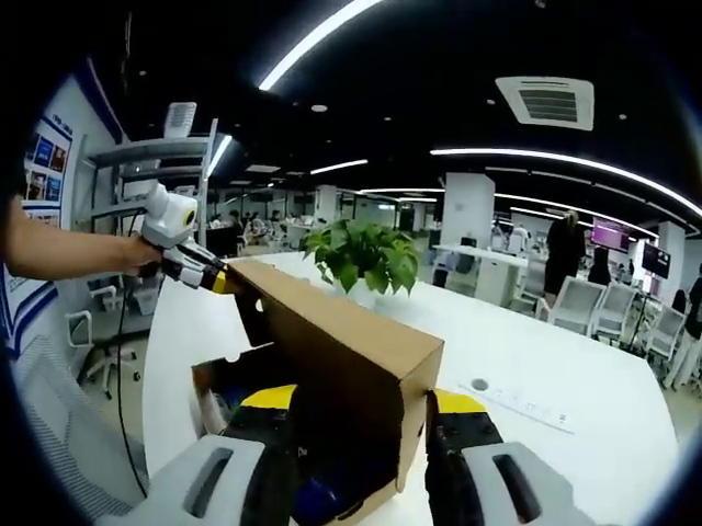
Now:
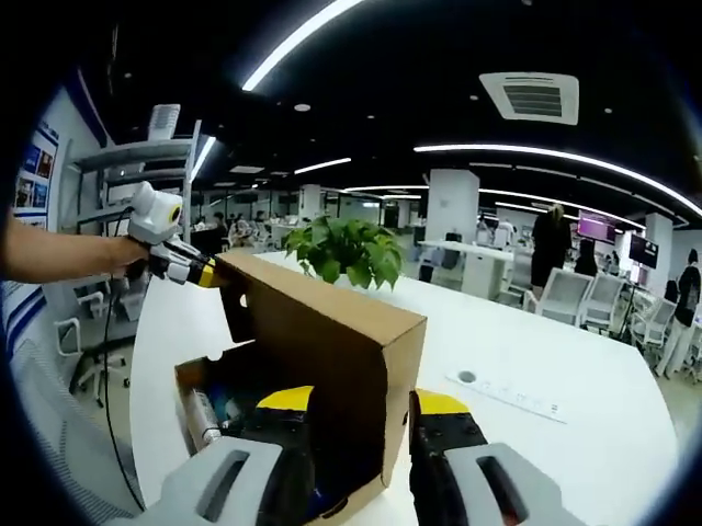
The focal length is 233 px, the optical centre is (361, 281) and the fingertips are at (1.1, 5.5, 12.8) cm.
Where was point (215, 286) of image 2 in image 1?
[229, 292]
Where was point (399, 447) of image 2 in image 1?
[413, 457]
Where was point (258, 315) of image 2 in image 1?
[274, 320]
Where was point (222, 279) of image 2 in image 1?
[235, 286]
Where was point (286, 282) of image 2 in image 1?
[299, 296]
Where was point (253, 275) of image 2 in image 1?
[265, 289]
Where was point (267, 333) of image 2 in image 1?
[284, 337]
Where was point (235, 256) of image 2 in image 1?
[248, 266]
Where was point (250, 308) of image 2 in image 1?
[266, 313]
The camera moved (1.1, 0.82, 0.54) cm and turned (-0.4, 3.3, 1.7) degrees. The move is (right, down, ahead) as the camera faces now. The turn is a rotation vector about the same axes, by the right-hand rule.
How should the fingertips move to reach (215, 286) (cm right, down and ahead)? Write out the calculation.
Match in image 1: (229, 292)
Lens distortion: too large to triangulate
Estimated depth ≈ 27.7 cm
Right of the camera ≈ -20.3 cm
Down from the camera ≈ 0.6 cm
Offset = (right, down, depth) − fingertips = (-20.3, 0.6, 27.7) − (1.1, 5.5, 12.8) = (-21.4, -4.9, 14.9) cm
Would closing now pinch that exact spot? no
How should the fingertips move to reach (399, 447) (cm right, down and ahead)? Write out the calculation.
Match in image 1: (413, 457)
Lens distortion: too large to triangulate
Estimated depth ≈ 16.1 cm
Right of the camera ≈ 3.2 cm
Down from the camera ≈ 14.3 cm
Offset = (right, down, depth) − fingertips = (3.2, 14.3, 16.1) − (1.1, 5.5, 12.8) = (2.1, 8.8, 3.3) cm
Would closing now pinch that exact spot? no
